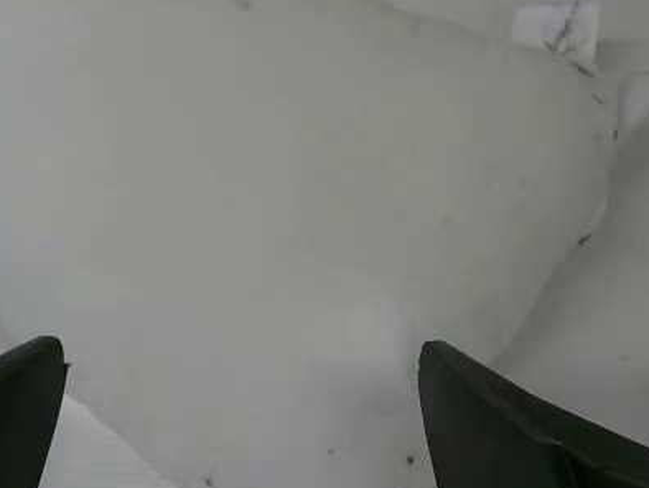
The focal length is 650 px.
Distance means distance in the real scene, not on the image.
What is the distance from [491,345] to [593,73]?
141 mm

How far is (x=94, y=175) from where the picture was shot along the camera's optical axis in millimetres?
299

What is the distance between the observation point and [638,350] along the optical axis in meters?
0.430

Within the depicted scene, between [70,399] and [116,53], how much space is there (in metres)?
0.285

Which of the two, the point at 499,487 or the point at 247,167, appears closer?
the point at 499,487

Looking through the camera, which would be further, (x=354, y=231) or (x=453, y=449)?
(x=354, y=231)

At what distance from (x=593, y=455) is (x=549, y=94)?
0.831 feet

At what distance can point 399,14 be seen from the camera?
0.330 m

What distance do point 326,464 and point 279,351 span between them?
0.058m

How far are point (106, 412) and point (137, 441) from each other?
0.021 metres

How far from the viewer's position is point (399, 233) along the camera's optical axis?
292 millimetres

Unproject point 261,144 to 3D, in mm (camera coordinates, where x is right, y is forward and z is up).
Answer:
(-30, 298, 46)

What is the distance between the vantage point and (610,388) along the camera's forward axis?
0.428 metres

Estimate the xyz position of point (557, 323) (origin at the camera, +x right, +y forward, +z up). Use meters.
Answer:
(0.152, 0.439, -0.053)

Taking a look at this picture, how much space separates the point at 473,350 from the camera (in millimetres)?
306

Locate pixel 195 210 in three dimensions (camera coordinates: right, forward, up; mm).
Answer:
(-60, 295, 16)

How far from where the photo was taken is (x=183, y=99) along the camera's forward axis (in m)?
0.302

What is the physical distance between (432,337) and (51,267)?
0.601ft

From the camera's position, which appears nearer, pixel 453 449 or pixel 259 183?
pixel 453 449

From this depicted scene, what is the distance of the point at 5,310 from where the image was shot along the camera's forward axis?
0.319 metres

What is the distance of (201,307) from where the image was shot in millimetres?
294
